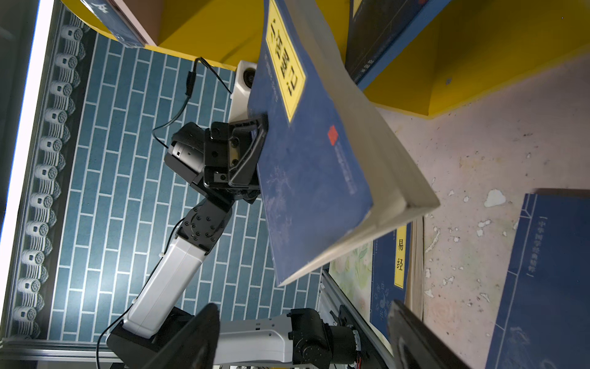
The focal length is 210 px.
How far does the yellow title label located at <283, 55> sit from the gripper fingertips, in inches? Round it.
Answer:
6
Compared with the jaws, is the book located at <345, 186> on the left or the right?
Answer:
right
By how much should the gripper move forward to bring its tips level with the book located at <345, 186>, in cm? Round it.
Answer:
1
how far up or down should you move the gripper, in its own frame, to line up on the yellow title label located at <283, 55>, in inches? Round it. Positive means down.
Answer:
-4
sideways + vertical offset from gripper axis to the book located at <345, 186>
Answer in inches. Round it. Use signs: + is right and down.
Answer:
(1, -2)
